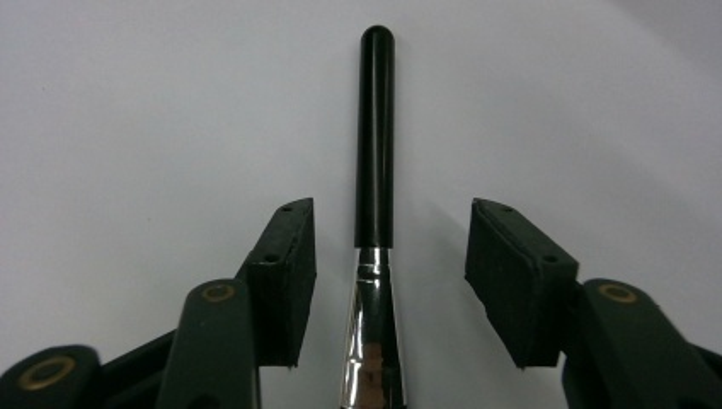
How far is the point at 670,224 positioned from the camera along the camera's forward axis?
0.385 feet

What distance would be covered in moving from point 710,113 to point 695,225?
0.04 m

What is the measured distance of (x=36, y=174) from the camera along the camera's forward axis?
12.3cm

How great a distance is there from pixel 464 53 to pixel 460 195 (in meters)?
0.05

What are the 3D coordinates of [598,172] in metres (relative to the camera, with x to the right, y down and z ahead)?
(0.078, -0.010, 0.121)

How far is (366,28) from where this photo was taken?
0.13 meters

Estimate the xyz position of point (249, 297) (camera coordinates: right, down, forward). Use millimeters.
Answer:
(-19, 16, 63)

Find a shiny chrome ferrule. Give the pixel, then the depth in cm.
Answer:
[372, 319], 9.2 cm

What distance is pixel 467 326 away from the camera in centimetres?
11.3

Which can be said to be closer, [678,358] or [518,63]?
[678,358]

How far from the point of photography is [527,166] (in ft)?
0.40

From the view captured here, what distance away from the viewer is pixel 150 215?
120mm

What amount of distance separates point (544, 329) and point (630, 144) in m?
0.09

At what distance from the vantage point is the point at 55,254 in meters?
0.12

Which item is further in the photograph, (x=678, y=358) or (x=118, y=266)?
(x=118, y=266)

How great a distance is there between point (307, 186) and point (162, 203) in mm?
48

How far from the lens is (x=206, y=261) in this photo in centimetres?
11.7
